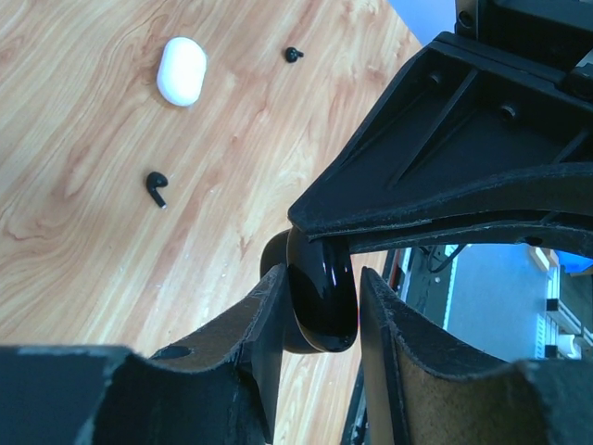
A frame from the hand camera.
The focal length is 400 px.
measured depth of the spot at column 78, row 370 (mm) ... 34
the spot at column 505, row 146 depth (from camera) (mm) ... 124
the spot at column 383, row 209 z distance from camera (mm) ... 131
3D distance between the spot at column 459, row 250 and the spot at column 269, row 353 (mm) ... 603
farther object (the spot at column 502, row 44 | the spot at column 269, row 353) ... spot at column 502, row 44
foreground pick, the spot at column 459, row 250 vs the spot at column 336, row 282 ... spot at column 336, row 282
